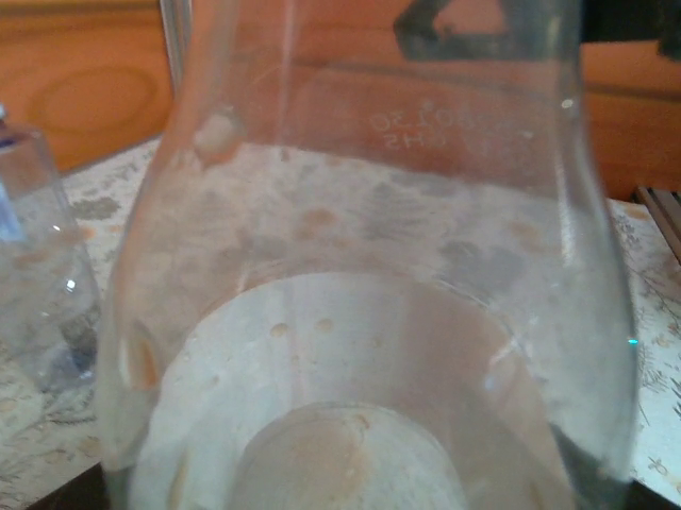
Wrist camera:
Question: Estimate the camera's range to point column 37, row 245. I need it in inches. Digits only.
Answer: 8.4

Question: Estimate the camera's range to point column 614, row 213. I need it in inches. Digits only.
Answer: 20.1

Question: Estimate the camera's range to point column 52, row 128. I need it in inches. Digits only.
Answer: 21.3

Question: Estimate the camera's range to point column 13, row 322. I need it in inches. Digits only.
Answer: 8.9

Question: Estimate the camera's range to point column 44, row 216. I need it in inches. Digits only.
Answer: 8.4

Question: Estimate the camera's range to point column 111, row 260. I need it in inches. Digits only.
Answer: 14.9

